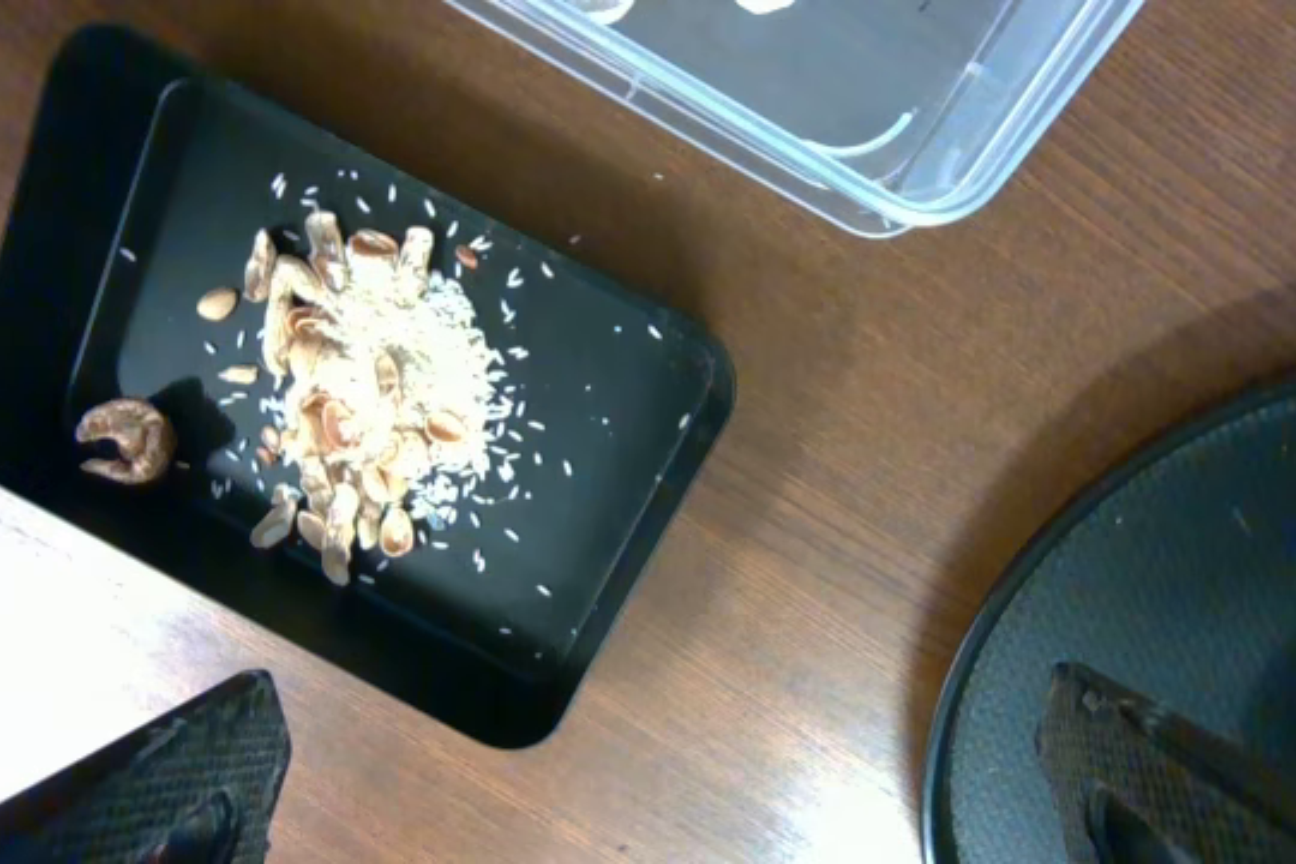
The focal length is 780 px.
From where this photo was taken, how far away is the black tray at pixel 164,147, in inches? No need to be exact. About 12 inches.
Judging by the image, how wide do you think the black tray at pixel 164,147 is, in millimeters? 185 millimeters or so.
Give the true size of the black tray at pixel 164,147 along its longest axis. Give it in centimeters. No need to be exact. Estimated 27 centimeters.
